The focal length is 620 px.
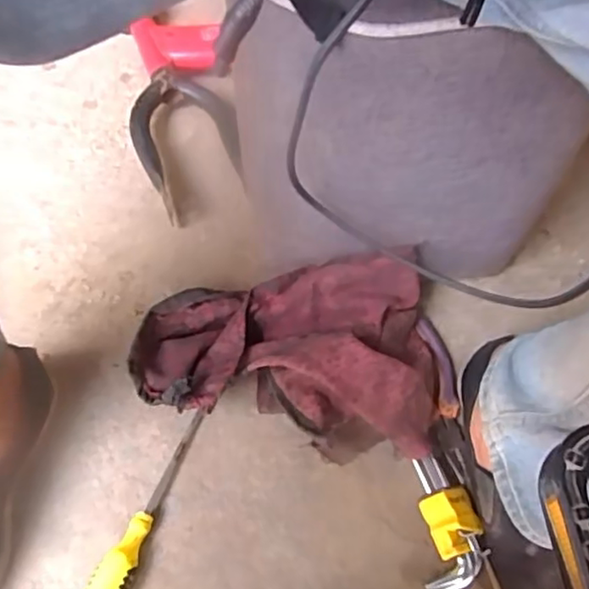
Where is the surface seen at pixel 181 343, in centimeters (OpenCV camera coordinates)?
(-10.8, 4.9, 59.2)

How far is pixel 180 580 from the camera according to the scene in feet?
1.633

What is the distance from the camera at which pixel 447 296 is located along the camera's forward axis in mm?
668

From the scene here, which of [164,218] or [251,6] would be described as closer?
[251,6]

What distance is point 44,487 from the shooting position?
54.1 cm

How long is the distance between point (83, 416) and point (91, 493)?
7.8 centimetres

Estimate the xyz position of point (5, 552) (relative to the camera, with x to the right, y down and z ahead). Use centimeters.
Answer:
(-24.1, 21.6, 49.8)

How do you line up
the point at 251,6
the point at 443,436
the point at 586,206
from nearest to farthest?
1. the point at 251,6
2. the point at 443,436
3. the point at 586,206

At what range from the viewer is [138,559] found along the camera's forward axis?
0.504 meters

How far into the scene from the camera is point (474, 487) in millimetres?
526

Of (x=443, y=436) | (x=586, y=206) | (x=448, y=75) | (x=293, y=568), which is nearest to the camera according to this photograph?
(x=448, y=75)

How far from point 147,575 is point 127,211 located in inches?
15.98

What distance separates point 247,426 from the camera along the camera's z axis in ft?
1.890

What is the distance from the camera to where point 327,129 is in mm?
445

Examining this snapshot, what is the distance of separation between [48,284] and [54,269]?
0.79 inches

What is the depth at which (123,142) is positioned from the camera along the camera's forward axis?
78.7cm

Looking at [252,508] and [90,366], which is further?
[90,366]

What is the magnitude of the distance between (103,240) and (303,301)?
260 millimetres

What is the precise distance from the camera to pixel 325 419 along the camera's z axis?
56.1 cm

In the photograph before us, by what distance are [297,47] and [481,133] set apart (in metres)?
0.154

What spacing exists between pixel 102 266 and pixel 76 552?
303 millimetres

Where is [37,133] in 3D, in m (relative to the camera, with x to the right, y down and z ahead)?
(-0.311, -0.190, 0.778)

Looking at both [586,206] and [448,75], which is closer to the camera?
[448,75]
